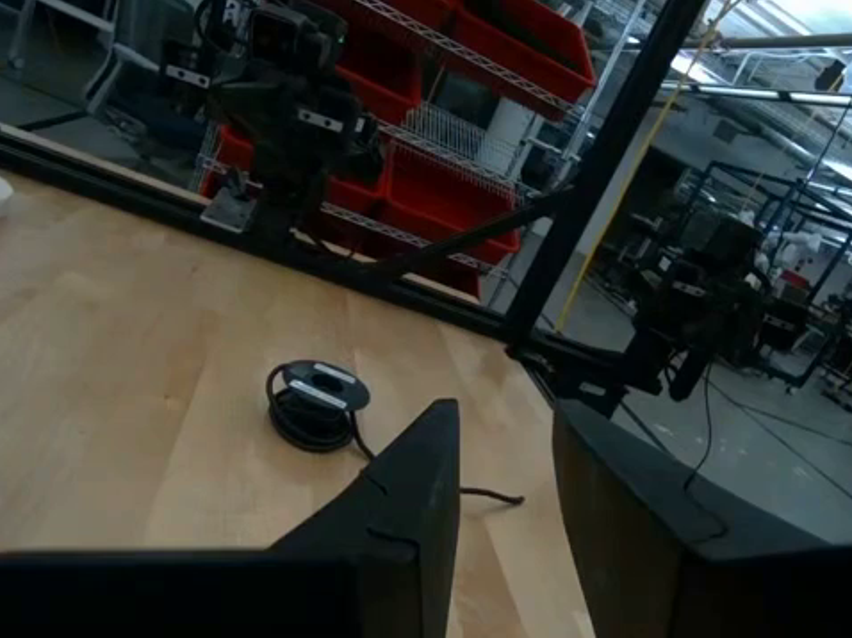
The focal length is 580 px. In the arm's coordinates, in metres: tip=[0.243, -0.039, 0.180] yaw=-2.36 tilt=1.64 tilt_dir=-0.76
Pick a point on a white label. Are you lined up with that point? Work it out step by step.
White label: at (300, 387)
Going straight down, the gripper lands: below the image
Offset right in the image ≈ -0.062 m
Offset up in the image ≈ 0.263 m
Image right, in the arm's axes = (cos(yaw), sin(yaw)) = (cos(-2.36), sin(-2.36)) = (-0.710, -0.704)
Image up, in the arm's axes = (-sin(yaw), cos(yaw)) = (0.704, -0.710)
Move = offset right × image right + offset up × image up = -0.062 × (-0.710, -0.704) + 0.263 × (0.704, -0.710) = (0.229, -0.143) m
Goal = tip + move = (0.243, -0.039) + (0.229, -0.143) = (0.472, -0.182) m
Distance to move = √(0.229² + (-0.143)²) = 0.270 m
Lined up (within 0.02 m)? 0.270 ≥ 0.02, so no
